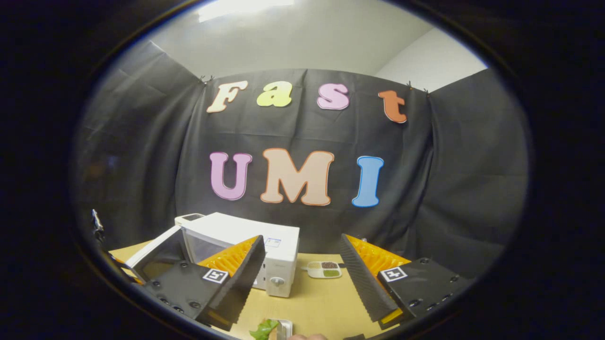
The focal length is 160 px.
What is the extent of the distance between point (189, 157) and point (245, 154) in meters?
0.435

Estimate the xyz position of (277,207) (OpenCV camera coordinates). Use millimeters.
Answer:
(-133, 202, 760)

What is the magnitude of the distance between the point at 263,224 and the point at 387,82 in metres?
1.274

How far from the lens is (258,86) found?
0.822 meters

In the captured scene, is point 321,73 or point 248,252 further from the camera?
point 321,73

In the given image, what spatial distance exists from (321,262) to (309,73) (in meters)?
1.291

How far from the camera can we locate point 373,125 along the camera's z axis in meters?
0.759

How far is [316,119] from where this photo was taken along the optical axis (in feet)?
2.590

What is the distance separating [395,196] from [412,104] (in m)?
0.719

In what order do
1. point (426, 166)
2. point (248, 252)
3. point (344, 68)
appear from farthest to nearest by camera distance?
point (344, 68) → point (426, 166) → point (248, 252)

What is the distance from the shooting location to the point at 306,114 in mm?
795

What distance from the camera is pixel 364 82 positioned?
2.609 ft

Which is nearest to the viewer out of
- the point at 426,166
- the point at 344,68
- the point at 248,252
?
the point at 248,252

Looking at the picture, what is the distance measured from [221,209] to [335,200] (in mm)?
647

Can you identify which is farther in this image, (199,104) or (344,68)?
(344,68)

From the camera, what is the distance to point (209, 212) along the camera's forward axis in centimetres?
75.9

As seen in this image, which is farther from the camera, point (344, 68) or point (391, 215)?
point (344, 68)

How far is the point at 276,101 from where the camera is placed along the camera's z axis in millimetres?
803

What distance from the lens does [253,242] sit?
0.122 metres

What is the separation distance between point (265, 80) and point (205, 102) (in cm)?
48.3

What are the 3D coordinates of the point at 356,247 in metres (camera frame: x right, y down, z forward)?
(0.047, 0.074, 0.113)

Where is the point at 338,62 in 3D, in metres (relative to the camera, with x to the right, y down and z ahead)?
(0.405, -1.466, 1.262)

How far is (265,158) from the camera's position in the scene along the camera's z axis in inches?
30.59
